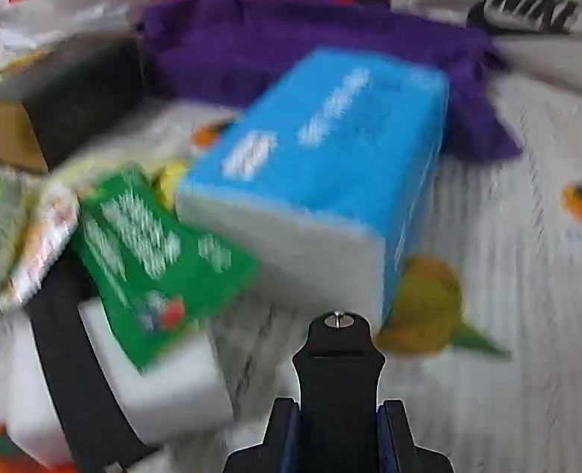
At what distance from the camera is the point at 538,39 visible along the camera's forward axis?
14.96 inches

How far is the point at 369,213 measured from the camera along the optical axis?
0.162m

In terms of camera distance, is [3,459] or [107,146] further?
[107,146]

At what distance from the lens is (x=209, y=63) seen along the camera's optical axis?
0.324 metres

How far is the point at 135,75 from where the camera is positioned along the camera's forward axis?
1.106 feet

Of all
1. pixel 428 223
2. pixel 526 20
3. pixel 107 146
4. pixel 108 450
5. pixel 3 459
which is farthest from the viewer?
pixel 526 20

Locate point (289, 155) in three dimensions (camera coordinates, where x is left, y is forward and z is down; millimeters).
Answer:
(1, 184, -33)

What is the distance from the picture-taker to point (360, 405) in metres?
0.115

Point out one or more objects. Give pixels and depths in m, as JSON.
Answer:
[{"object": "white sponge block", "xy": [157, 394], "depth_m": 0.136}]

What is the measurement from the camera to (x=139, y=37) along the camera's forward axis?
326 millimetres

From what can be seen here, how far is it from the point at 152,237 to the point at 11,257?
0.263 ft

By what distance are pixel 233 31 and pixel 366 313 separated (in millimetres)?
402

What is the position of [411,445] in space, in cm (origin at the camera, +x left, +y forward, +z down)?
(-2.5, 8.7, 4.4)

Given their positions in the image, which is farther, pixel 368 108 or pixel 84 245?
pixel 368 108

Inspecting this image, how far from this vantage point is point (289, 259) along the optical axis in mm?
179

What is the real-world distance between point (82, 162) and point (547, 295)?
270 mm

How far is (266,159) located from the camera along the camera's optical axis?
183 mm

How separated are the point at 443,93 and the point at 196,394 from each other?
0.656ft
